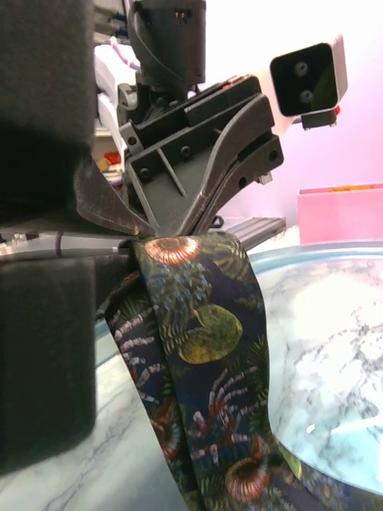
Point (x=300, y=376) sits 18.6 centimetres from the camera.
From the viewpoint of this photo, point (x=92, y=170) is 7.7 centimetres away.
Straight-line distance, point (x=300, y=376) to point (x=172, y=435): 11.0 centimetres.
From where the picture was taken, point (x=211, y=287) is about 10.2 centimetres away.
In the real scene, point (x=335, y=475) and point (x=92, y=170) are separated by 14.8 centimetres, point to point.
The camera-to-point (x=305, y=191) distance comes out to 44.5 centimetres.
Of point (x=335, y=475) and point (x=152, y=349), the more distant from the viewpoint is point (x=335, y=475).
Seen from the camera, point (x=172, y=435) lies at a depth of 10.5 centimetres.
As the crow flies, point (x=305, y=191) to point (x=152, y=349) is 40.4 centimetres.
